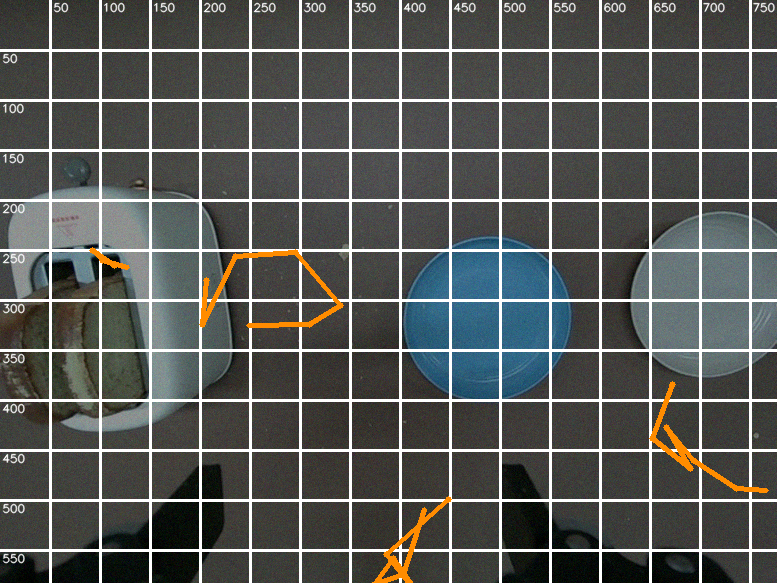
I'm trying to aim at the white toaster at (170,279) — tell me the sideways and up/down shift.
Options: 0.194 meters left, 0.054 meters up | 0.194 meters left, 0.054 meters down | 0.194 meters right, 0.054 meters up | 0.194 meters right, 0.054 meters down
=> 0.194 meters left, 0.054 meters up
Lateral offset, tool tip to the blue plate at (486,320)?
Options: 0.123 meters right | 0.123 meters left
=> 0.123 meters right
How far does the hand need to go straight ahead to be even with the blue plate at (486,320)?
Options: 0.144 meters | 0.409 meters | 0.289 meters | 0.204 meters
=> 0.409 meters
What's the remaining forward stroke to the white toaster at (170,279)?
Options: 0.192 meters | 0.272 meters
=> 0.272 meters
